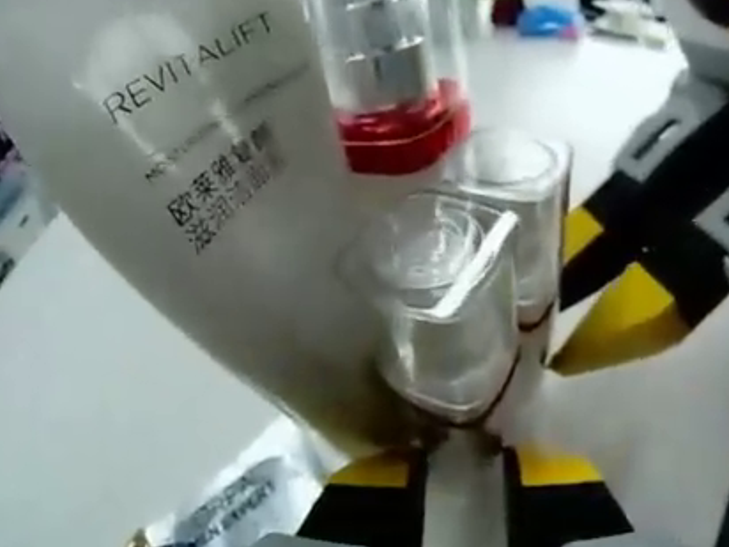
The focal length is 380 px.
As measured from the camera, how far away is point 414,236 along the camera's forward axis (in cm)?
6.7

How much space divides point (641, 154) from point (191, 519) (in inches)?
10.43

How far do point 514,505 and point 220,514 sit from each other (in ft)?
0.496

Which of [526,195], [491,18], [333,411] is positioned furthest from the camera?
[491,18]

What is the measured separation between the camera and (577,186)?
24.4 cm

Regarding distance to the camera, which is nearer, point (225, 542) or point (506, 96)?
point (225, 542)

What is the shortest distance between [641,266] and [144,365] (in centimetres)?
30.0

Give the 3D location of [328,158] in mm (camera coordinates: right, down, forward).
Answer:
(-8, -22, 70)

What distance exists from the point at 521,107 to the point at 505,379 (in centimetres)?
38.2

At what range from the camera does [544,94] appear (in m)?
0.382

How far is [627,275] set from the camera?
0.092 m

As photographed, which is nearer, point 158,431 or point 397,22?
point 397,22

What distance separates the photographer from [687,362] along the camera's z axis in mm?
131

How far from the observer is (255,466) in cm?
16.5

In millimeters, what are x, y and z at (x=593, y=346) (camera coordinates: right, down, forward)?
(67, 21, 94)

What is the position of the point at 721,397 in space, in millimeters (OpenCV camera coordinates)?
(166, 60, 111)

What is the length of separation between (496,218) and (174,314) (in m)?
0.057

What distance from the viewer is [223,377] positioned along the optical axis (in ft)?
0.694

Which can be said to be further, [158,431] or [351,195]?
[158,431]

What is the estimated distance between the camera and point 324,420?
87 mm

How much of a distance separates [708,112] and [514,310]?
0.114 meters

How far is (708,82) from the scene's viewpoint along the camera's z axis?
0.084 meters

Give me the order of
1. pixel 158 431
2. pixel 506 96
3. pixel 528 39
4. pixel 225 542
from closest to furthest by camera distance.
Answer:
pixel 225 542 < pixel 158 431 < pixel 506 96 < pixel 528 39
